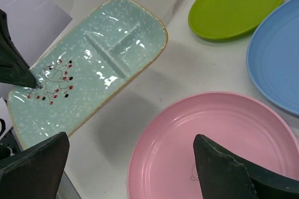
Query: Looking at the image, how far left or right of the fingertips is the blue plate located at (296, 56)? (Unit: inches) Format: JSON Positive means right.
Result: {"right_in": 7.9}
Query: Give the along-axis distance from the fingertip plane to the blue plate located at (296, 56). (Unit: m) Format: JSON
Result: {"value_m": 0.160}
